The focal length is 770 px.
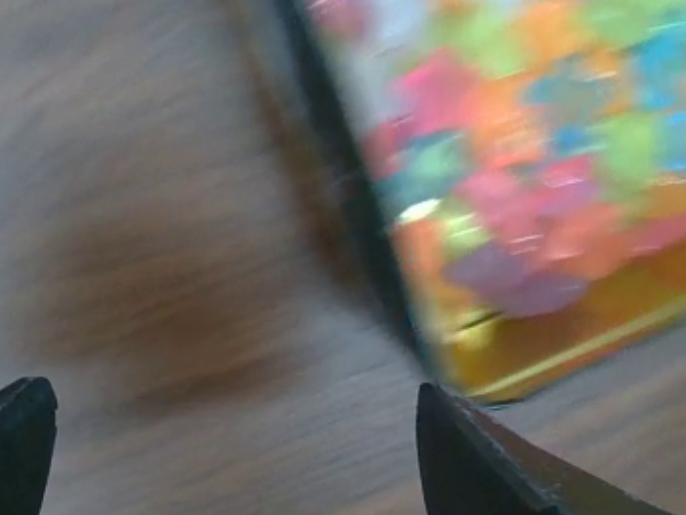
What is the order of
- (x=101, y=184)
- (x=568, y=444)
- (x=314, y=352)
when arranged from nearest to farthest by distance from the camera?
(x=101, y=184), (x=314, y=352), (x=568, y=444)

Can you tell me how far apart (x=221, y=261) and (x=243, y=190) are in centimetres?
1.9

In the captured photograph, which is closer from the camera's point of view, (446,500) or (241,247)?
(446,500)

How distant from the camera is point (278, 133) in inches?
7.78

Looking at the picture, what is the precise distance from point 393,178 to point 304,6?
0.155 ft

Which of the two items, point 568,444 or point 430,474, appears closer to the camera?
point 430,474

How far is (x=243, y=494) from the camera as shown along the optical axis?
211 millimetres

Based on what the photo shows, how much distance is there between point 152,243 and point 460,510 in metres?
0.111

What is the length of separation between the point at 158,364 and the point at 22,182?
0.190 feet

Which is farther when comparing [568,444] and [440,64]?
[568,444]

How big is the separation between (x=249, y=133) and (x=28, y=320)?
74mm

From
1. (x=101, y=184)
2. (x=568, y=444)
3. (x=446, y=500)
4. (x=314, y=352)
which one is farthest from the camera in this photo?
(x=568, y=444)

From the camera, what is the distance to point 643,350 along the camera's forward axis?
234 millimetres

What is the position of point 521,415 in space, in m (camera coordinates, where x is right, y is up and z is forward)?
(0.052, -0.046, 0.228)

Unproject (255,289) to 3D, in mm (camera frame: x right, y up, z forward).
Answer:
(-23, -8, 203)

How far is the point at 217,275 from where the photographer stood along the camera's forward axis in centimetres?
20.0

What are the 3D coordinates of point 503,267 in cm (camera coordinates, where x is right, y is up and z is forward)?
(4.1, -0.3, 20.3)

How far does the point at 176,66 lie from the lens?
0.189 meters

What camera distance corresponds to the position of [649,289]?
0.683ft

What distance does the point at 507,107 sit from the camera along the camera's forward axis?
0.650 feet

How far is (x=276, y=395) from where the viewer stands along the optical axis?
0.685ft

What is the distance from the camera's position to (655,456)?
9.50 inches

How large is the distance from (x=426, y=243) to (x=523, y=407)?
0.064 m
